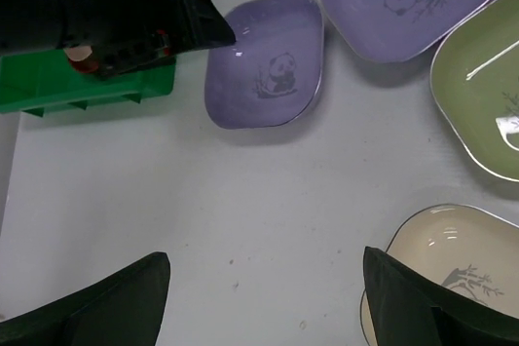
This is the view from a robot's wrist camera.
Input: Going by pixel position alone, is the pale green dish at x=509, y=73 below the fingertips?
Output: No.
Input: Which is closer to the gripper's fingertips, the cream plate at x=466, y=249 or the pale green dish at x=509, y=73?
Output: The cream plate.
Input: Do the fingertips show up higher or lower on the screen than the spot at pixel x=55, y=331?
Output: Higher.
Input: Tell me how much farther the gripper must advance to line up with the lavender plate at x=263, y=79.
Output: 30.9 cm.
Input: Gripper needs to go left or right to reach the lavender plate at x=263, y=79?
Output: Left.
